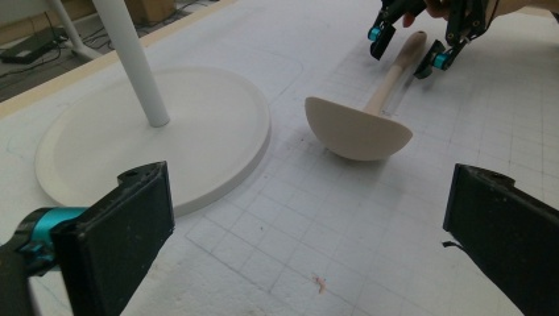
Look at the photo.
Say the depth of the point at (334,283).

0.178 m.

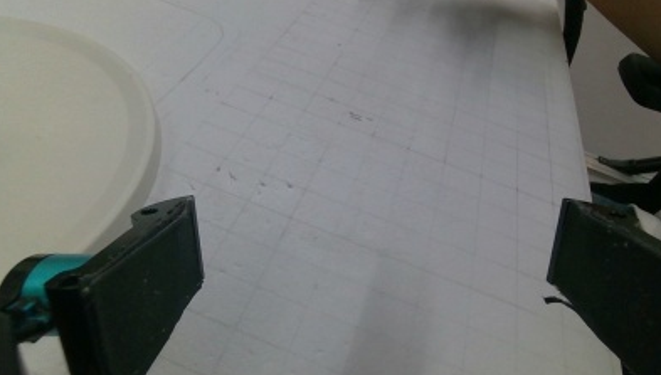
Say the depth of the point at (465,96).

0.280 m.

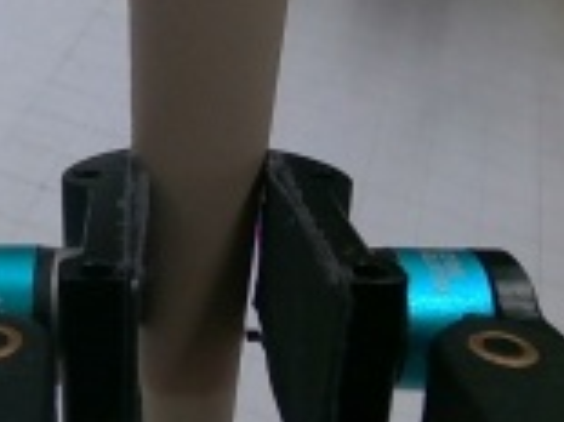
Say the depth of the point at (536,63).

0.436 m.

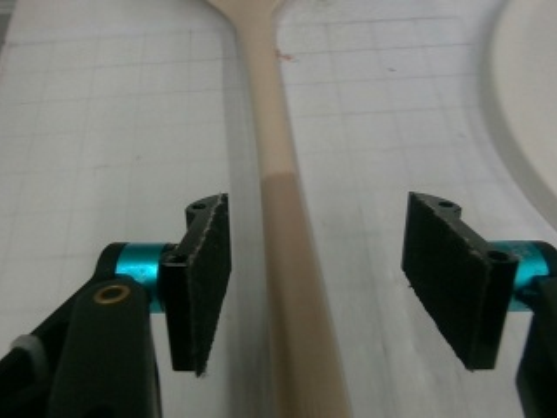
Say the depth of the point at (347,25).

0.200 m.

